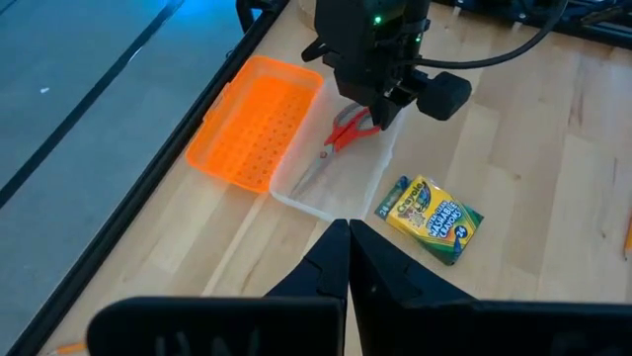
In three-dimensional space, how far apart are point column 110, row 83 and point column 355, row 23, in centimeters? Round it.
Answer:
Roughly 189 cm in a straight line.
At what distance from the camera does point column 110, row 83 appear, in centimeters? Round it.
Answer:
It's about 172 cm away.
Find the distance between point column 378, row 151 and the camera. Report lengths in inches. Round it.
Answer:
Roughly 19 in from the viewpoint.
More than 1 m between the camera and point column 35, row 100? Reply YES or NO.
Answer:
YES.
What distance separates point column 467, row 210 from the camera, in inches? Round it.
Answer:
Close to 16 in.
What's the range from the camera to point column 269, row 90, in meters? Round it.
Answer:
Maybe 0.53 m.
